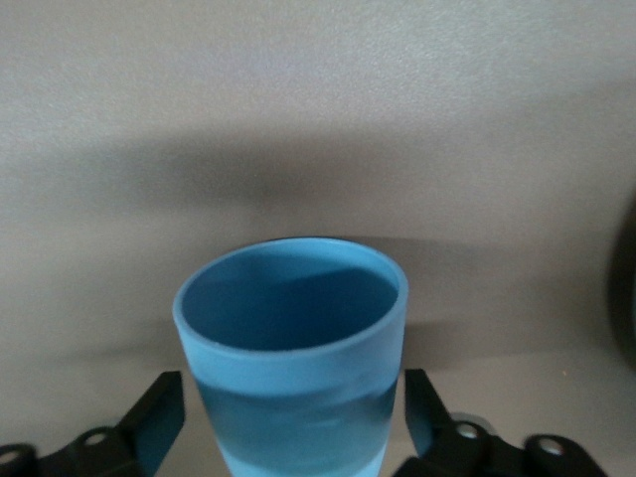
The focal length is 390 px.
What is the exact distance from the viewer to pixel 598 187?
0.151 metres

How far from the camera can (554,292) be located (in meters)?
0.167

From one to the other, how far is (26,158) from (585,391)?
273 mm

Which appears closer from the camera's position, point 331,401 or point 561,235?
point 331,401

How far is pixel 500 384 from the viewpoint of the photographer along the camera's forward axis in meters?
0.184

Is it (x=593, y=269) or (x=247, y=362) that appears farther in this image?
(x=593, y=269)

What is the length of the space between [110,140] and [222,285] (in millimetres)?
74

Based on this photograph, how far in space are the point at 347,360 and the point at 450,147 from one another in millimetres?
92

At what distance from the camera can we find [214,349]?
10.9 centimetres

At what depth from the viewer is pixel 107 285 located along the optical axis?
0.177 metres

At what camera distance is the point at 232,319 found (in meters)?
0.161

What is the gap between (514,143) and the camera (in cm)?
14.8

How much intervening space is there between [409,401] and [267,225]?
0.089 m

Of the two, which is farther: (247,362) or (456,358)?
(456,358)

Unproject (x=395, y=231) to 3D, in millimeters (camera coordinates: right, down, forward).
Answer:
(31, -4, 162)

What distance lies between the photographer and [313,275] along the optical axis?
16.7cm

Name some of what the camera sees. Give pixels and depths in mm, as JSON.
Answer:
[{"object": "cup", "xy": [293, 328], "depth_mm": 175}]

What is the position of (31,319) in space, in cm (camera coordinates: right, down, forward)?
(-14.1, 3.9, 18.5)
